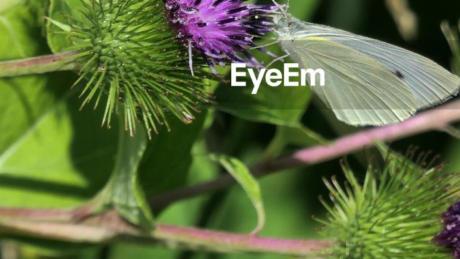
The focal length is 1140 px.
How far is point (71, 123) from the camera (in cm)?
17.2
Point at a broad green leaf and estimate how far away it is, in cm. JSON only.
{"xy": [15, 128], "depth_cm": 17.3}
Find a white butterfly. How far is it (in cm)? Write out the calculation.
Position in the image: (365, 73)
Endpoints: (273, 29), (440, 103)
Apparent size = √((440 − 273)² + (103 − 29)²) = 183 px
Actual size ≈ 2.8 cm
Depth = focal length × actual size ÷ apparent size = 1140 × 2.8 ÷ 183 = 17.4 cm
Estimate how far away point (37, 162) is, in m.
0.174
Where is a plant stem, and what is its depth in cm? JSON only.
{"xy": [331, 149], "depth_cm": 16.9}
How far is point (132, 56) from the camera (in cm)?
14.7
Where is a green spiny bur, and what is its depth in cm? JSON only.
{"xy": [395, 252], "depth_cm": 16.0}
